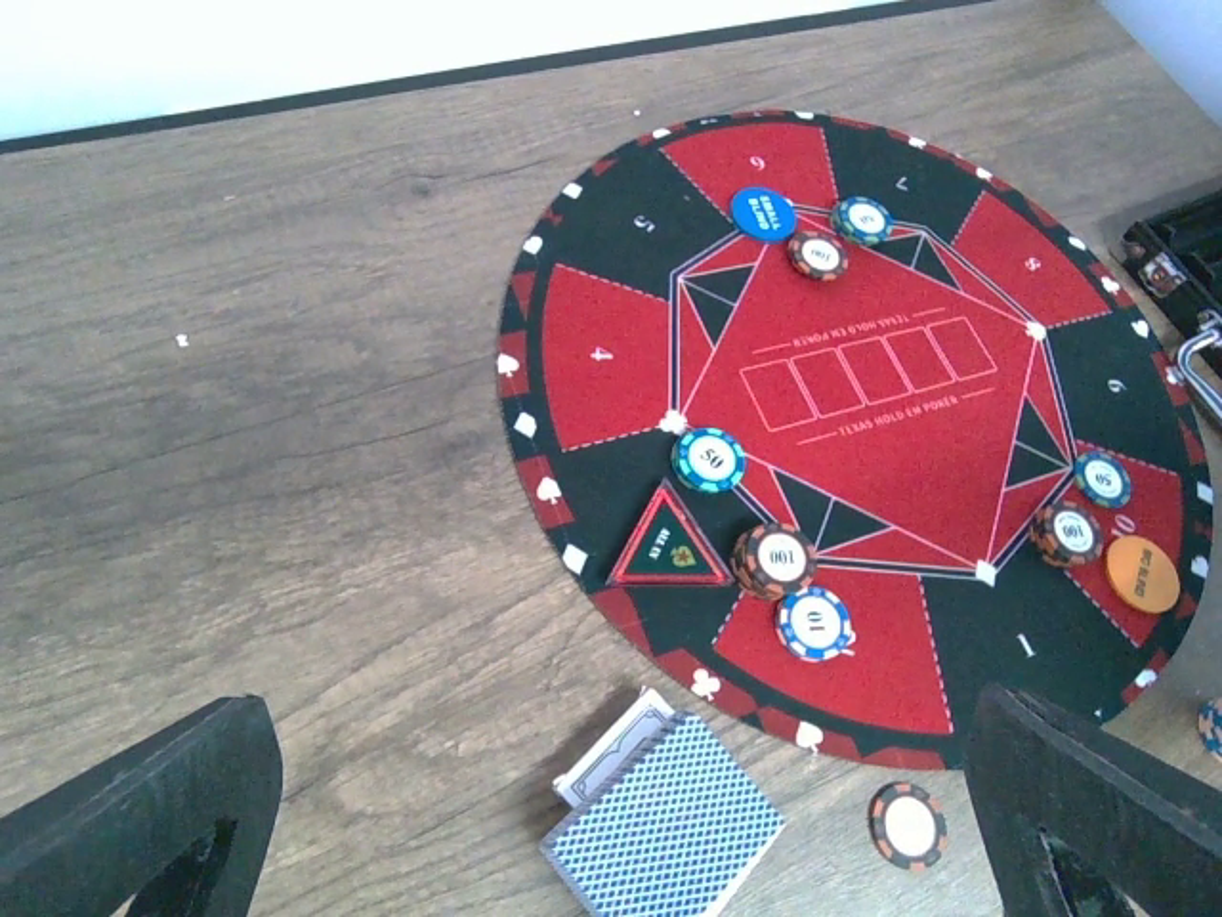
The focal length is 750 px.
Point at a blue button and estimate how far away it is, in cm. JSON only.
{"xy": [760, 211], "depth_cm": 53.6}
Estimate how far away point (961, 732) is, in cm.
40.0
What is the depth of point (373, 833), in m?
0.334
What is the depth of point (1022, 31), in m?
0.707
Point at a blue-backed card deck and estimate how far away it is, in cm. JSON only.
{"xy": [676, 830], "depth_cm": 32.4}
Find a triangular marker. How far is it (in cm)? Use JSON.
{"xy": [669, 553], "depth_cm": 41.1}
